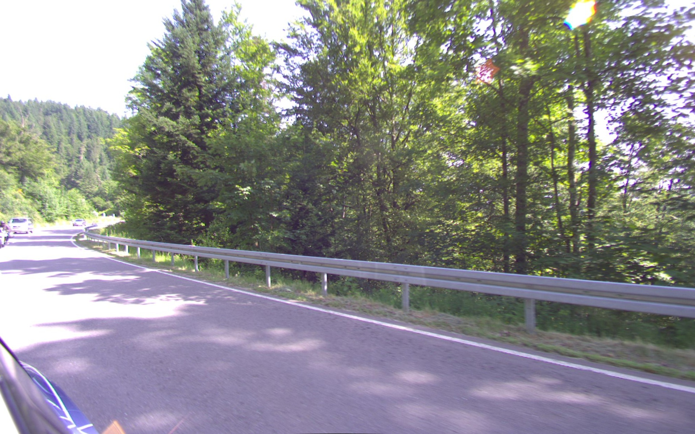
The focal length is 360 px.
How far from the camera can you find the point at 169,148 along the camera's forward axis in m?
25.8

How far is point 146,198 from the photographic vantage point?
96.8ft

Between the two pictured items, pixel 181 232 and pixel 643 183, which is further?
pixel 181 232

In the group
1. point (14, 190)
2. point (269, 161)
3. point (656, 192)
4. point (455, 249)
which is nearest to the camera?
point (656, 192)

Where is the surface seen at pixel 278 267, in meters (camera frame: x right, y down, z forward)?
(-1.48, 1.18, 8.43)

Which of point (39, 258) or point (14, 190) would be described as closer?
point (39, 258)

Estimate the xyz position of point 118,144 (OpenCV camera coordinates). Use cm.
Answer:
(-1968, -608, 3187)

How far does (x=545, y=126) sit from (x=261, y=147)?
8624mm

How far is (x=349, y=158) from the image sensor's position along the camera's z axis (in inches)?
750

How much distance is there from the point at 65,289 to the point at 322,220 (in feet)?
29.4

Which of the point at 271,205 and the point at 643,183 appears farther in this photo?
the point at 271,205

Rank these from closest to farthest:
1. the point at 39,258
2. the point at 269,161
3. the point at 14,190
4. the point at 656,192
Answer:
the point at 656,192, the point at 269,161, the point at 39,258, the point at 14,190

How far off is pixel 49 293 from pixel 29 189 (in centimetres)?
8954

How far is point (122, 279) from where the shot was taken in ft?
32.8

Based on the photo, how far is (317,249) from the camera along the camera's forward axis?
15.6 meters

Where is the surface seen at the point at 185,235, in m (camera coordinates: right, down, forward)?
(-9.89, 1.24, 22.85)

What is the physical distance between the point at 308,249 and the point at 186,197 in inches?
558

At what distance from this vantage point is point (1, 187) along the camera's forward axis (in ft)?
210

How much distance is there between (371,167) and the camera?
63.1 feet

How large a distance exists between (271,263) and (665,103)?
8.31 meters

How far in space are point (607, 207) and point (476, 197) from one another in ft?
9.74

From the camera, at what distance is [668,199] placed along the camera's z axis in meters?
6.48

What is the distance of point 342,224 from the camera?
16553mm
